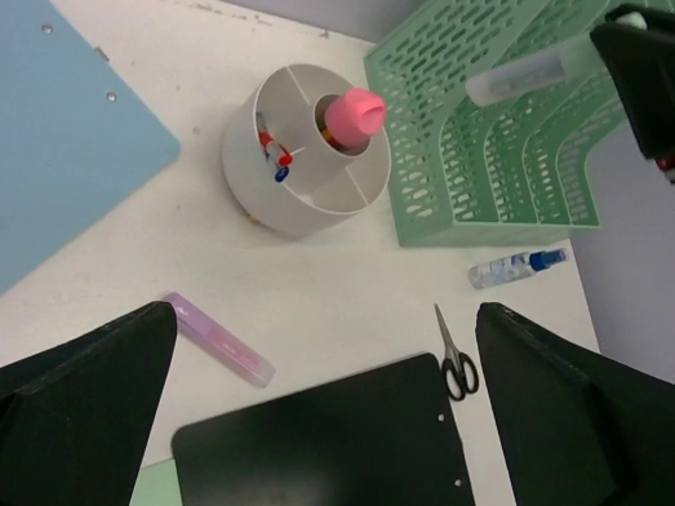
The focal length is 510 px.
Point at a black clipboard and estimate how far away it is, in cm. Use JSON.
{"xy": [345, 469], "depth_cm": 48.3}
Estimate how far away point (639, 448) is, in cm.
6.8
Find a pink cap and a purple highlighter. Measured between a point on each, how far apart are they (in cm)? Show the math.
Pink cap: at (356, 115), depth ≈ 40.1 cm
Purple highlighter: at (195, 324), depth ≈ 42.7 cm
Difference across the image ≈ 21.8 cm
Depth difference = 42.7 - 40.1 = 2.6 cm
Total distance = sqrt(difference across the image^2 + depth difference^2) = sqrt(21.8^2 + 2.6^2) = 22.0 cm
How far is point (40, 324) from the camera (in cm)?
37.1
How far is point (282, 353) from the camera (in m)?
0.481
